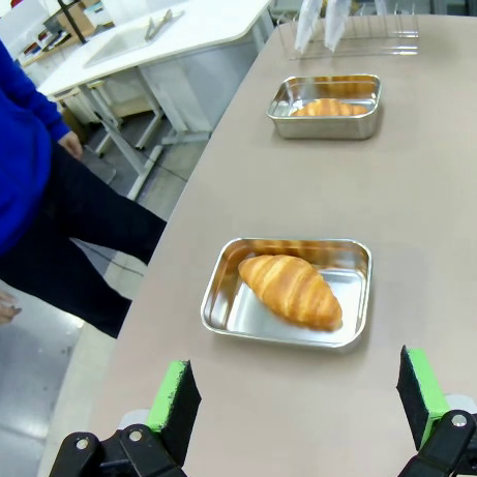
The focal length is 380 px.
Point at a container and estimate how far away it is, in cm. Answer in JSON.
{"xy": [232, 310], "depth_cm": 46.7}
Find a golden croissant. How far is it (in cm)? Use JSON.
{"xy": [285, 281], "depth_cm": 42.2}
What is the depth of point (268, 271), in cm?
43.4
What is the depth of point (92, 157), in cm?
243.0
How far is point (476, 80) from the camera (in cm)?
60.7
